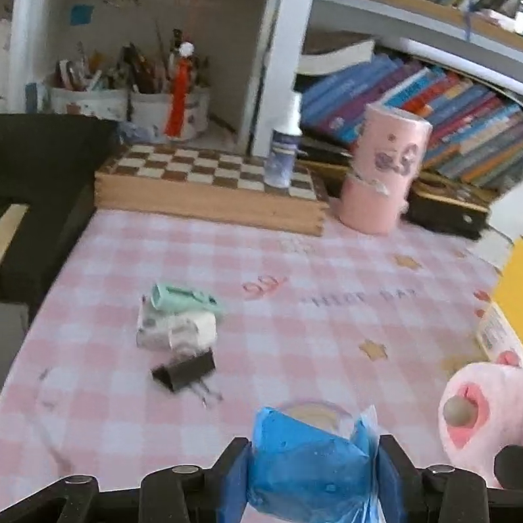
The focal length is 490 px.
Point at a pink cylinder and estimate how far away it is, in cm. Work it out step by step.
Position in the image: (383, 168)
Opposite edges: (351, 161), (414, 180)
Apparent size = sqrt((414 - 351)^2 + (180 - 161)^2) = 66 px
Physical size: about 8.3 cm
Depth = focal length * physical size / apparent size = 490 * 8.3 / 66 = 61.6 cm
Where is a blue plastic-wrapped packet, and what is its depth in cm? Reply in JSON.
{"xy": [307, 478], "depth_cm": 12.6}
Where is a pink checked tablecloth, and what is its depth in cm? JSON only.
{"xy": [314, 297], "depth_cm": 47.7}
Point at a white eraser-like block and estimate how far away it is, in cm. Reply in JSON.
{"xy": [177, 329], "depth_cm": 35.3}
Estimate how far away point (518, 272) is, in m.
0.416
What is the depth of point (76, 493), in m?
0.085
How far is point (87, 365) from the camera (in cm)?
33.4
